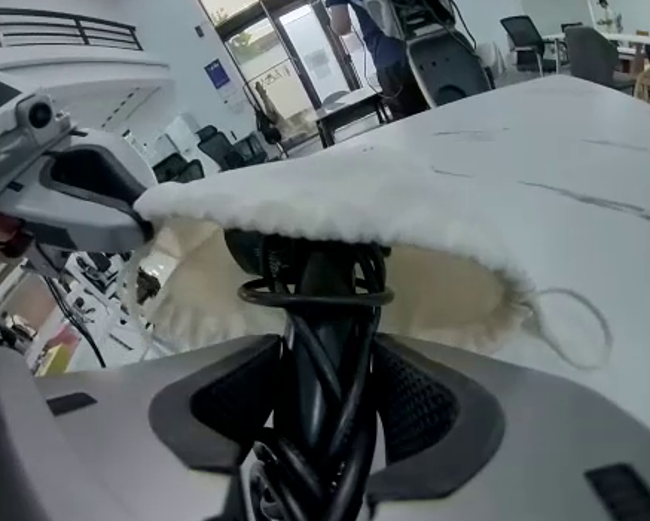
The spot at pixel [408, 134] is at a depth of 36.6 centimetres.
The spot at pixel [344, 87] sits 330.2 centimetres from the camera.
The distance between the lens and the spot at pixel [290, 347] is 10.1 centimetres.
distance from the spot at pixel [344, 87] to the spot at pixel [290, 347] is roughly 449.9 centimetres
The spot at pixel [482, 113] appears at a camera distance of 29.7 centimetres.
